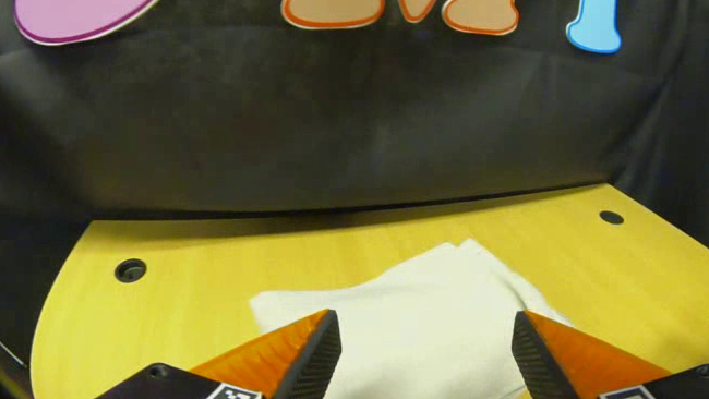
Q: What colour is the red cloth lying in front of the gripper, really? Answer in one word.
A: White
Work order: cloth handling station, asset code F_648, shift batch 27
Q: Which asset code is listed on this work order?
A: The asset code listed is F_648.
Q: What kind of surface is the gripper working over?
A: It is working over a yellowish, wood-look tabletop with a dark sheet hanging behind it.
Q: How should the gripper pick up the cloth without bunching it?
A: Pinch the cloth gently by an edge or corner and lift it slowly.
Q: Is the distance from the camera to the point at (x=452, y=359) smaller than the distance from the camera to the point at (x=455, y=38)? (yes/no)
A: Yes
